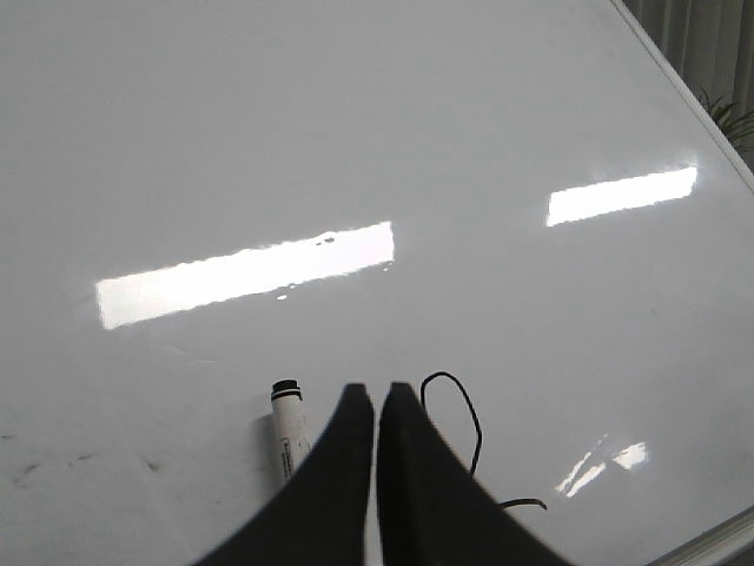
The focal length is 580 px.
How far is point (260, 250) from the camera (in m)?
0.360
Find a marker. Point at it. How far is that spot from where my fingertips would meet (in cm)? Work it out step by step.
Where the fingertips would meet: at (375, 424), depth ≈ 11.6 cm
Marker: at (291, 435), depth ≈ 29.1 cm
Ahead = object depth - fingertip depth = 29.1 - 11.6 = 17.5 cm
Right of the fingertips ≈ -4.3 cm
Down from the fingertips ≈ 5.5 cm
Straight-line distance = sqrt(ahead^2 + right^2 + down^2) = sqrt(17.5^2 + (-4.3)^2 + 5.5^2) = 18.8 cm
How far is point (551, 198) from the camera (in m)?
0.481
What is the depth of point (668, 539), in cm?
36.0
